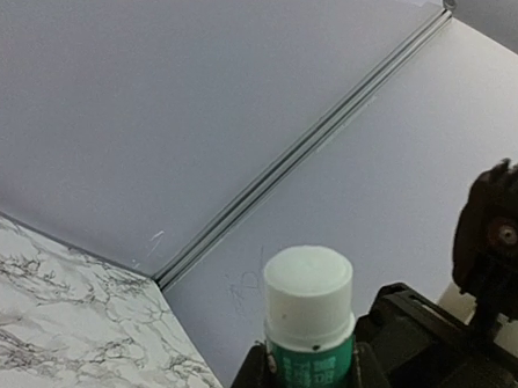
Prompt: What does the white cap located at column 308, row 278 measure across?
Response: 0.6 inches

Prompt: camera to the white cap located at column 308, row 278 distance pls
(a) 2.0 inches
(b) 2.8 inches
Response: b

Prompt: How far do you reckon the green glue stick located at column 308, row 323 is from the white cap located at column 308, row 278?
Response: 0.3 inches

